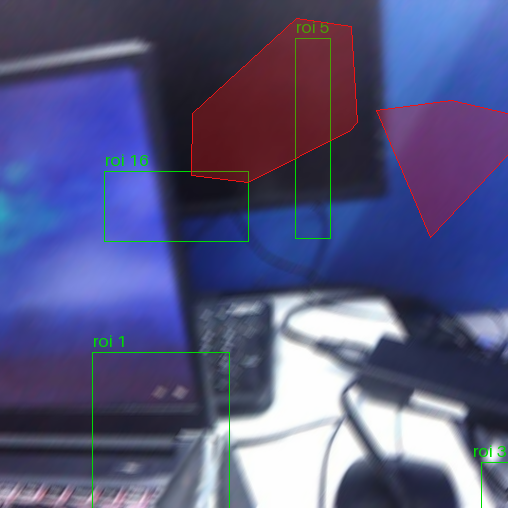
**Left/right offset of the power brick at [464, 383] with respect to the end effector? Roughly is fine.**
The horizontal offset in the image from the tool tip to the power brick at [464, 383] is 15 cm right.

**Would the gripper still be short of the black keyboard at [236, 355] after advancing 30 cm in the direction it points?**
no

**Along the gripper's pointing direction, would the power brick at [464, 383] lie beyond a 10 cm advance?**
yes

